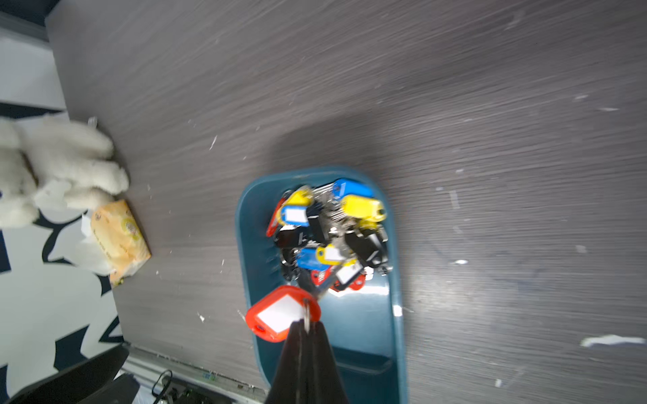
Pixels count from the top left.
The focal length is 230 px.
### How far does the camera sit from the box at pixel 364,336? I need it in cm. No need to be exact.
28 cm

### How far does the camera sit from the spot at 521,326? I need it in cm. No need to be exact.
20 cm

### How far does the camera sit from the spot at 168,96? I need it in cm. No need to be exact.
37 cm

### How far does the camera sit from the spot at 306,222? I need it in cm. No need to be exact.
26 cm

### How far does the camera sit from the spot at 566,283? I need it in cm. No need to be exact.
19 cm

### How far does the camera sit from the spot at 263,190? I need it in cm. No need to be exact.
24 cm

